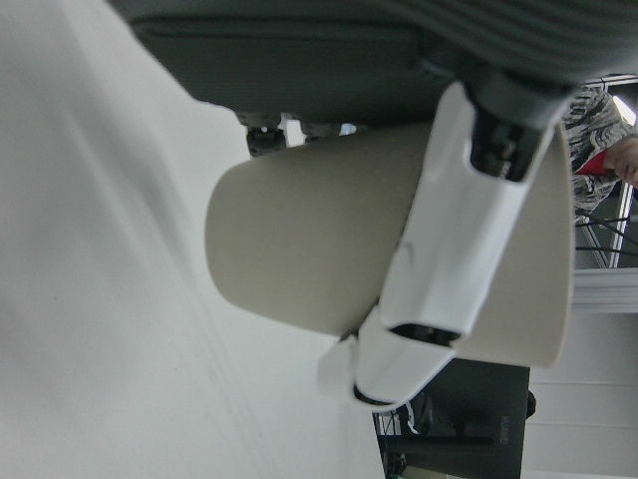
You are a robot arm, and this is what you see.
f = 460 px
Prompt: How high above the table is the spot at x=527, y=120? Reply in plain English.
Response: It's 185 millimeters up.

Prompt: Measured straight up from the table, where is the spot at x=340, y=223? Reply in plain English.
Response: It's 148 millimeters up.

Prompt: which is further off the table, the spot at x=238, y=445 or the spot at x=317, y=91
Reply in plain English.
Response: It's the spot at x=317, y=91.

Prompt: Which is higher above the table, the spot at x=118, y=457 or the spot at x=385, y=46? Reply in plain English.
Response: It's the spot at x=385, y=46.

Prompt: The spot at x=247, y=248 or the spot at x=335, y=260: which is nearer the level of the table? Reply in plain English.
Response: It's the spot at x=247, y=248.

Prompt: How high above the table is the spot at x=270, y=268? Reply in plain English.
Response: It's 126 millimeters up.

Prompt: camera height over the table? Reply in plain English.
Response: It's 173 millimeters up.

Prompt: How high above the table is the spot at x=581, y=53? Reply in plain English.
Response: It's 190 millimeters up.

